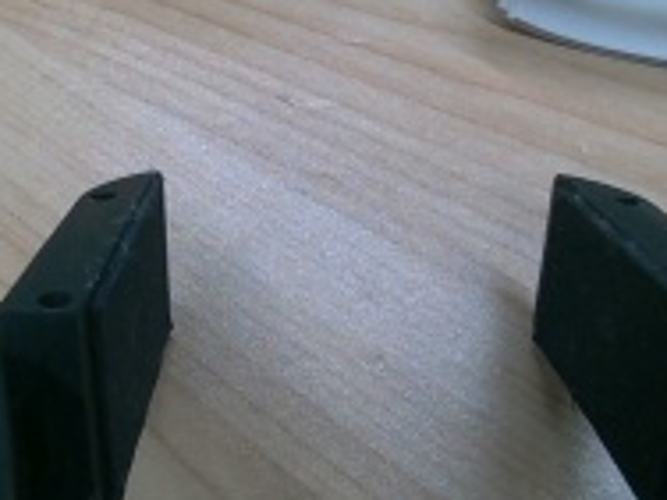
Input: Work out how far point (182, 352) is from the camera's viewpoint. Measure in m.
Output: 0.106
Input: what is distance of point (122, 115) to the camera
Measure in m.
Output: 0.123
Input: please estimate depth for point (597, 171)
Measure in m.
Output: 0.123
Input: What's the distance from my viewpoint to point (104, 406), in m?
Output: 0.069
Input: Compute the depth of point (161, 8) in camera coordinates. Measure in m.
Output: 0.134
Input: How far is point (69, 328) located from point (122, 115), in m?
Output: 0.066
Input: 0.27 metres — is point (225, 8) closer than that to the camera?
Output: Yes.
